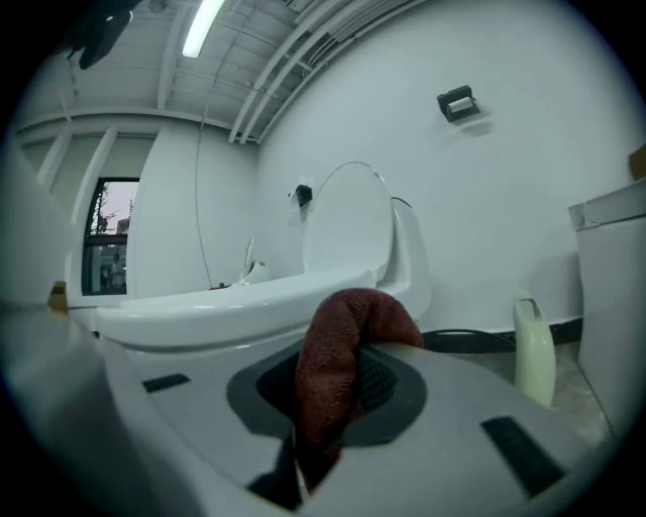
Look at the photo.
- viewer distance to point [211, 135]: 1.551 meters
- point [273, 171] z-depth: 1.614 meters
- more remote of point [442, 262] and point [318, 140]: Point [318, 140]
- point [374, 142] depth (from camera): 0.726 meters
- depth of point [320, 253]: 0.510 meters
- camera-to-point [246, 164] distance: 1.912 meters
